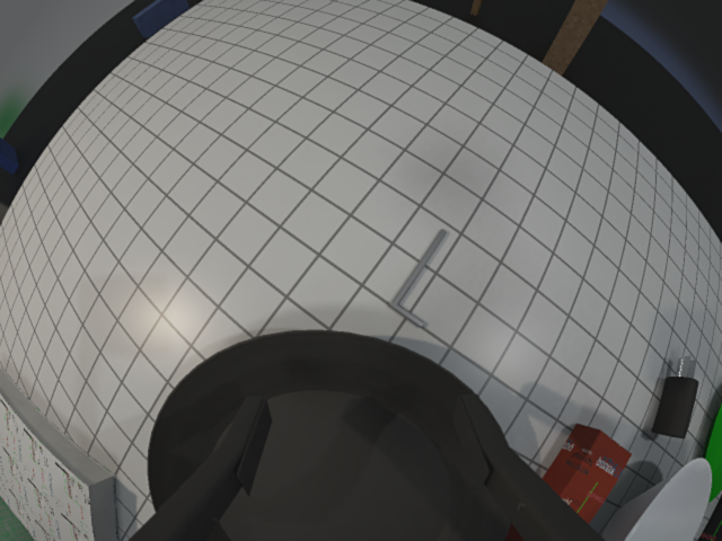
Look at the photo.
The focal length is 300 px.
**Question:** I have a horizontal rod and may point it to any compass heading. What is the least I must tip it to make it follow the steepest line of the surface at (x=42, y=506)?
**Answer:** 0 degrees

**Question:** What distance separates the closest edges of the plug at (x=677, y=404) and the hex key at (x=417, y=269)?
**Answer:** 22 cm

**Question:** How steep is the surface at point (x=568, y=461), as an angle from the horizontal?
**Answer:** 90 degrees

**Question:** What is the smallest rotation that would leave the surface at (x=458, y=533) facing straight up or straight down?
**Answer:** 33 degrees

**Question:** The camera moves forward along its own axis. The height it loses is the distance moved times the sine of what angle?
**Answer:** 76 degrees

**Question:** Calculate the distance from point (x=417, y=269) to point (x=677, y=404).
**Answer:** 23 cm

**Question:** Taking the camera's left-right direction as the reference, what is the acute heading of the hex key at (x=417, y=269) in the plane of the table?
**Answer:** 54 degrees

